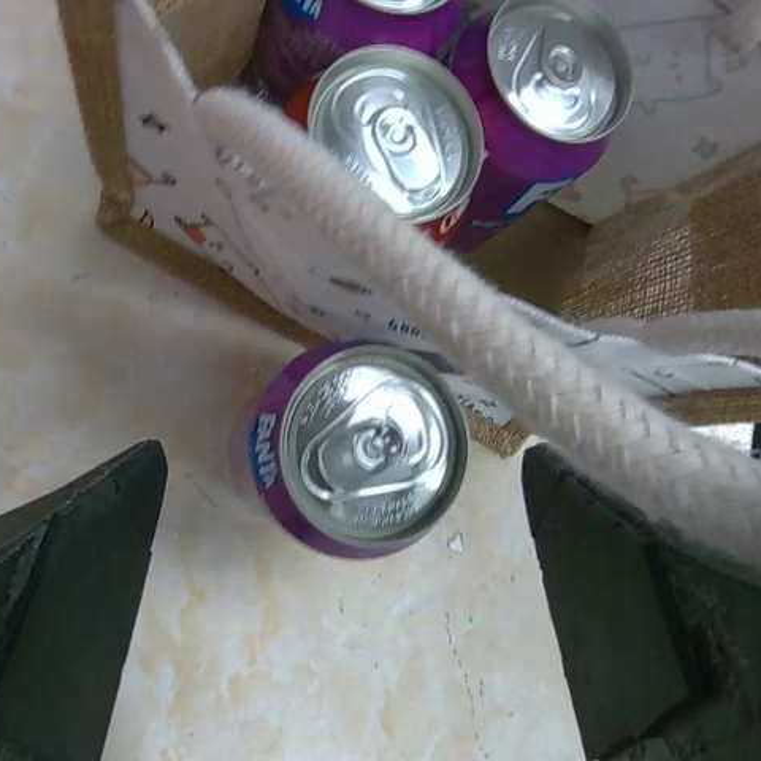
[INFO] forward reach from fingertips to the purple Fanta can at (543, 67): 121 millimeters
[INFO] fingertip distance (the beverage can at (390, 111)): 102 millimeters
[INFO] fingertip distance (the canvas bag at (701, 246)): 132 millimeters
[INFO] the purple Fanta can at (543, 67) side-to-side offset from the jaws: 62 millimeters to the right
